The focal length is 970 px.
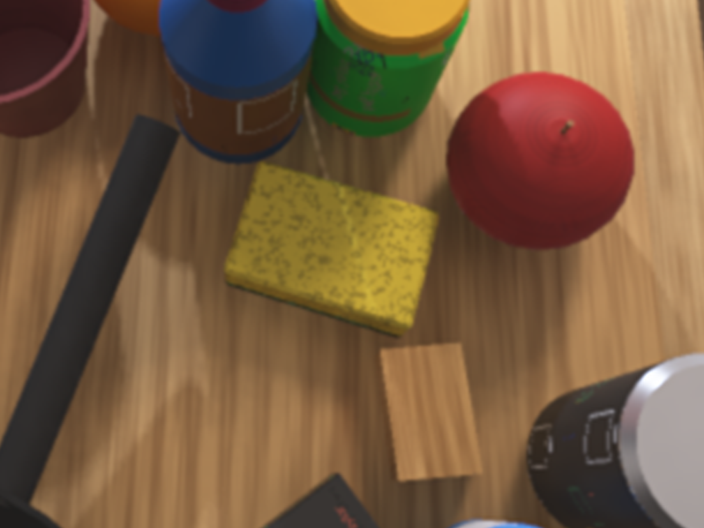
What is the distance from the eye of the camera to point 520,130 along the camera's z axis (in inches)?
16.70

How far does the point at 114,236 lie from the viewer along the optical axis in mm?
402

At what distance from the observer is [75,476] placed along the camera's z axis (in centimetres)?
44.2

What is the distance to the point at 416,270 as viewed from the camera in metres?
0.451

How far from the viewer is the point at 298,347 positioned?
1.531ft

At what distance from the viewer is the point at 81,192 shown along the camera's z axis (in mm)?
471

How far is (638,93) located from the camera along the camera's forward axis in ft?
1.692
